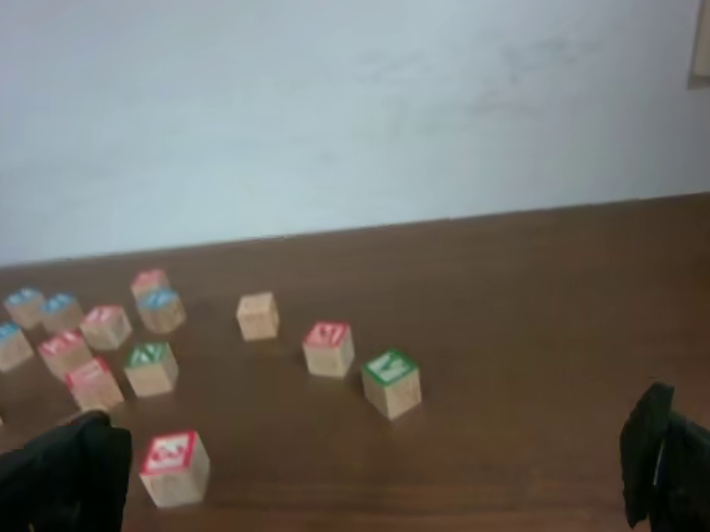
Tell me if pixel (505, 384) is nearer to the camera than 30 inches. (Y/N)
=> Y
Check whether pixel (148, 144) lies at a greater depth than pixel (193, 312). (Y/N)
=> Y
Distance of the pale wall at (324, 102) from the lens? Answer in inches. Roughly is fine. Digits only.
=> 22
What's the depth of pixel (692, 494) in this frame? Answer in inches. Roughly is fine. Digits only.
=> 3
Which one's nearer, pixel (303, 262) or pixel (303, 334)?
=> pixel (303, 334)
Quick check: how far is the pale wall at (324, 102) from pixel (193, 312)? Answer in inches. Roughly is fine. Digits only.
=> 11
